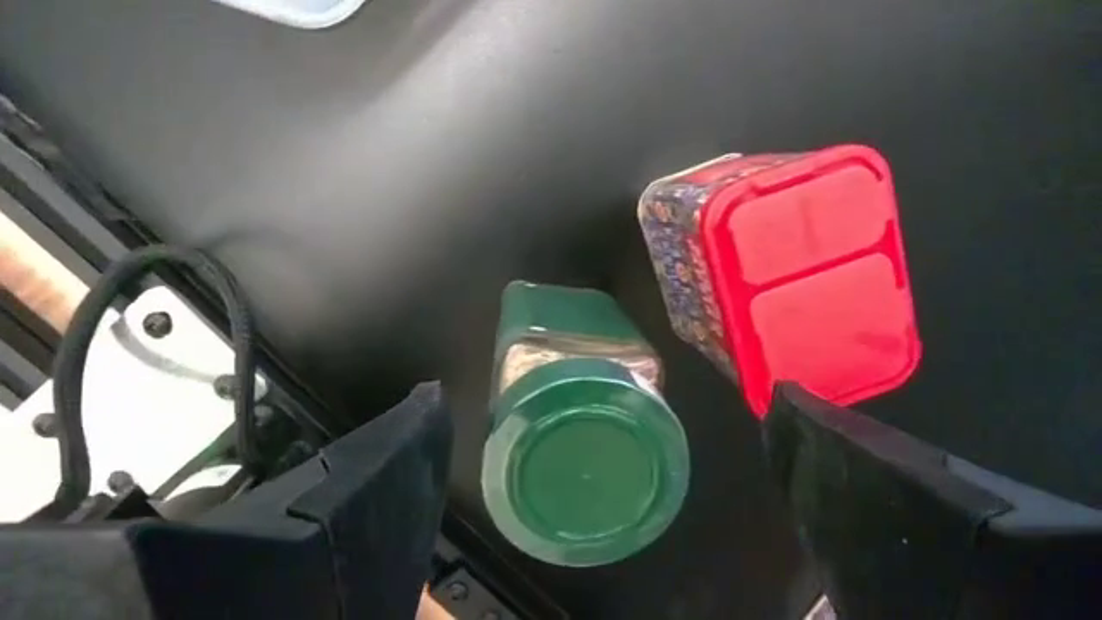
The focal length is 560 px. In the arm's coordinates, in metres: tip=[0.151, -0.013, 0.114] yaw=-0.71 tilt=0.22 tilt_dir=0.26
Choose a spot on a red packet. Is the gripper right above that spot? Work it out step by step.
Red packet: pixel (796, 283)
Where the gripper would land: (606, 411)
Offset right in the picture ≈ 0.054 m
Offset up in the picture ≈ 0.021 m
Picture right, in the arm's axes = (cos(yaw), sin(yaw)) = (cos(-0.71), sin(-0.71)) = (0.758, -0.652)
Picture up, in the arm's axes = (-sin(yaw), cos(yaw)) = (0.652, 0.758)
Move = offset right · picture right + offset up · picture up = 0.054 · (0.758, -0.652) + 0.021 · (0.652, 0.758) = (0.055, -0.019) m
Target = tip + move = (0.151, -0.013) + (0.055, -0.019) = (0.206, -0.032) m
Length of the move = √(0.055² + (-0.019)²) = 0.058 m
Lined up (within 0.02 m)? 0.058 ≥ 0.02, so no
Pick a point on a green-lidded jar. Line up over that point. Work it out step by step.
Green-lidded jar: pixel (582, 452)
Where the gripper would land: (606, 411)
Offset right in the picture ≈ -0.004 m
Offset up in the picture ≈ -0.009 m
Picture right, in the arm's axes = (cos(yaw), sin(yaw)) = (cos(-0.71), sin(-0.71)) = (0.758, -0.652)
Picture up, in the arm's axes = (-sin(yaw), cos(yaw)) = (0.652, 0.758)
Move = offset right · picture right + offset up · picture up = -0.004 · (0.758, -0.652) + (-0.009) · (0.652, 0.758) = (-0.009, -0.004) m
Target = tip + move = (0.151, -0.013) + (-0.009, -0.004) = (0.142, -0.017) m
Length of the move = √((-0.009)² + (-0.004)²) = 0.010 m
Already lined up (within 0.02 m)? 0.010 < 0.02, so yes
